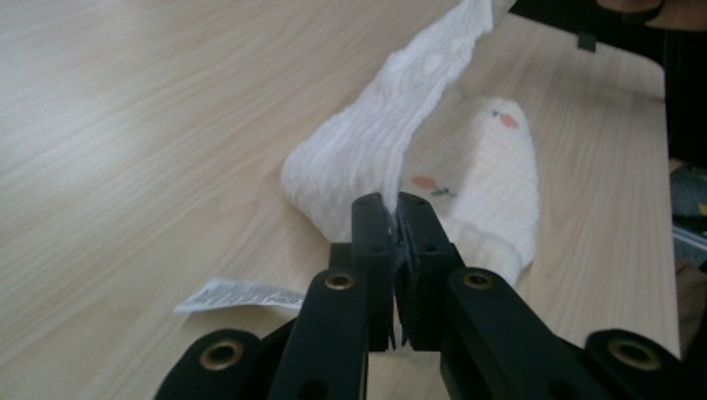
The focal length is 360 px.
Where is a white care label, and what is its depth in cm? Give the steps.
Location: (224, 294)
Opposite edges: (192, 296), (295, 292)
Size in the image = √((295 − 192)² + (296 − 292)²) = 103 px
Physical size ≈ 5.0 cm
Distance = focal length × physical size ÷ size in the image = 360 × 5.0 ÷ 103 = 17.5 cm
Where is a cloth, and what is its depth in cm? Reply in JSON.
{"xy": [347, 164], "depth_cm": 16.4}
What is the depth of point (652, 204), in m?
0.26
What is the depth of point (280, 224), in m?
0.21
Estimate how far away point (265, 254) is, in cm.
19.7
